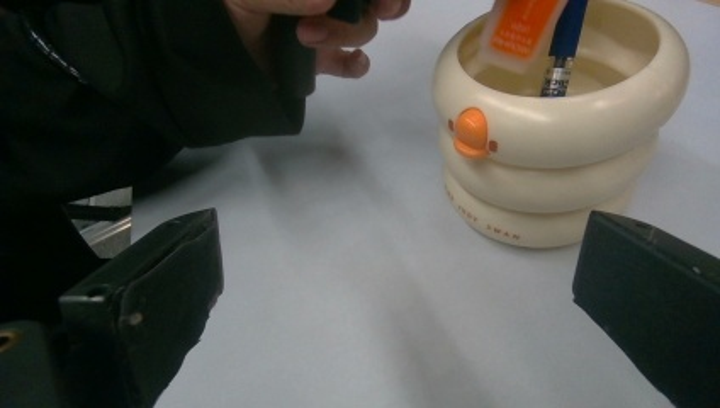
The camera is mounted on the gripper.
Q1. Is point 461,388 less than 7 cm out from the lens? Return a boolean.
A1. False

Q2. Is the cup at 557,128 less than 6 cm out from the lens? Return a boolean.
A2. False

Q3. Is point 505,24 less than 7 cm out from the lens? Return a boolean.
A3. False

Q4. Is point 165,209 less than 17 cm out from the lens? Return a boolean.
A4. False

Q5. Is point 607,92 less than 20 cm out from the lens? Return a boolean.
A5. True

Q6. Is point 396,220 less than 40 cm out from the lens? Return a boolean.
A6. True

